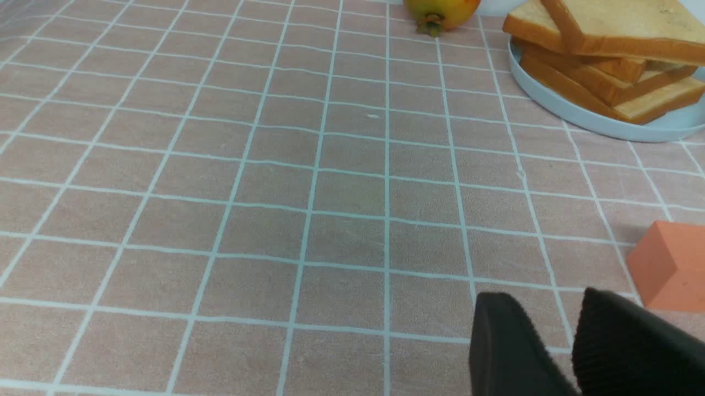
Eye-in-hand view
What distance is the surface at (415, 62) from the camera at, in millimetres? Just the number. 441
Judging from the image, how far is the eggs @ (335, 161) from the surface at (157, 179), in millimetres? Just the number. not in this picture
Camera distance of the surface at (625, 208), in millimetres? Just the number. 331
